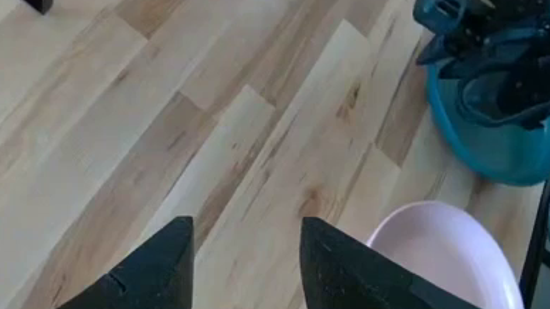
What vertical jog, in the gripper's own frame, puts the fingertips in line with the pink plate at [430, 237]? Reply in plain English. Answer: The TCP, moving up or down in the gripper frame to center on the pink plate at [430, 237], needs to go 0.169 m down.
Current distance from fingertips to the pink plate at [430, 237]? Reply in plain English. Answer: Distance from the claw tips to the pink plate is estimated at 0.398 m.
